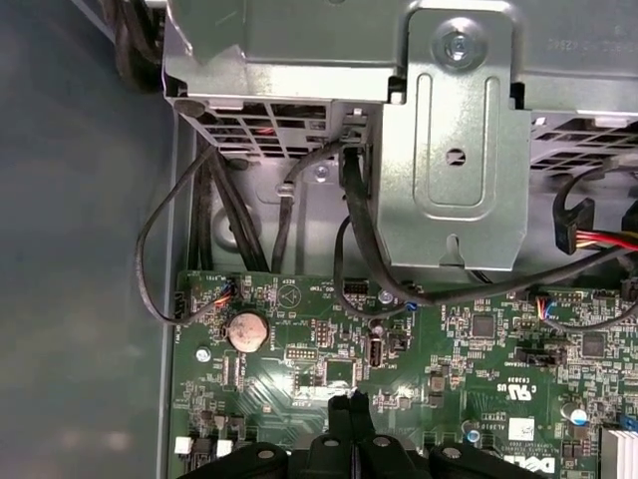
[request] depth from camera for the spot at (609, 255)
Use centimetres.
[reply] About 18.6 cm
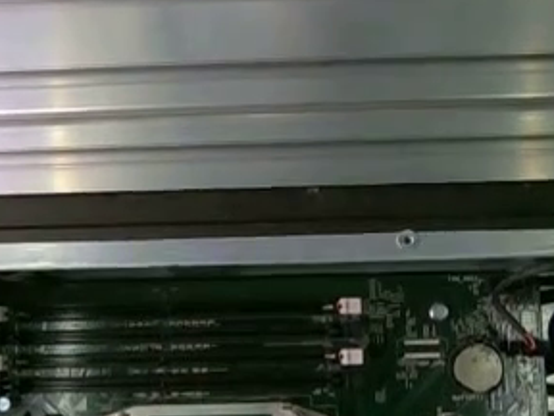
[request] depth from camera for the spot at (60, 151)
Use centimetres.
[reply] About 37.2 cm
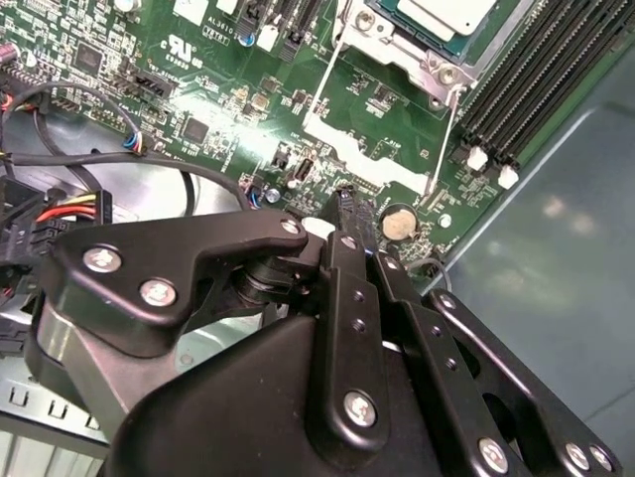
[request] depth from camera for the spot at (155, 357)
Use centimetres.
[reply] About 7.1 cm
